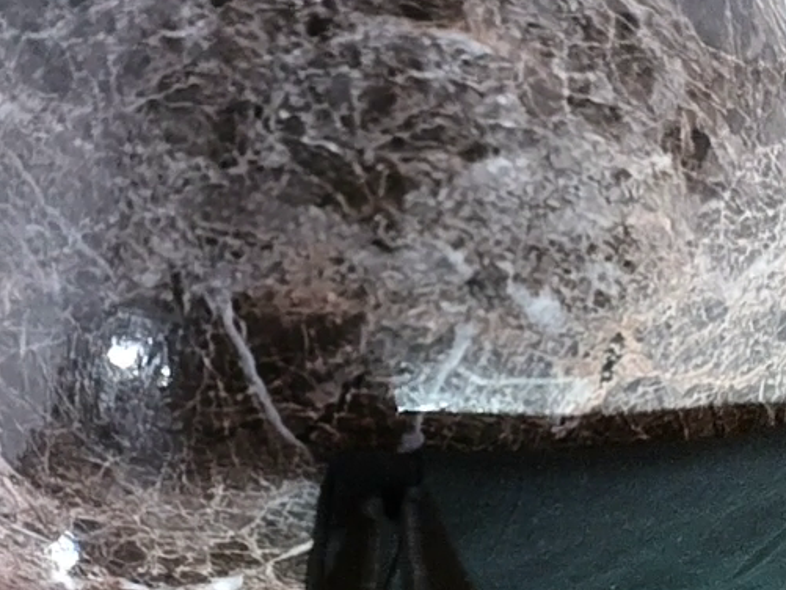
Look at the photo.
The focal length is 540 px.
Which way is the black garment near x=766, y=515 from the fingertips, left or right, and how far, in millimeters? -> Looks like 121 mm right.
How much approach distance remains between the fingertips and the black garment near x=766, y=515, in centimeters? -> Close to 1.4 cm.
